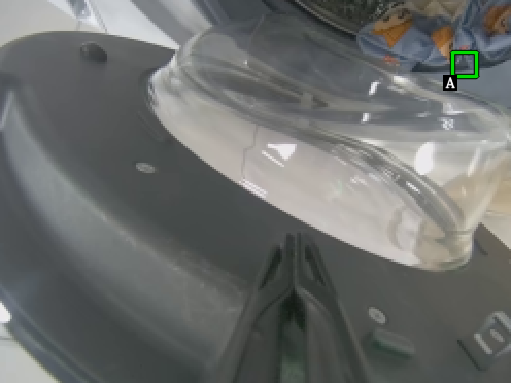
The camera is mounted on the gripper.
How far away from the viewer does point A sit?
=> Approximately 322 millimetres
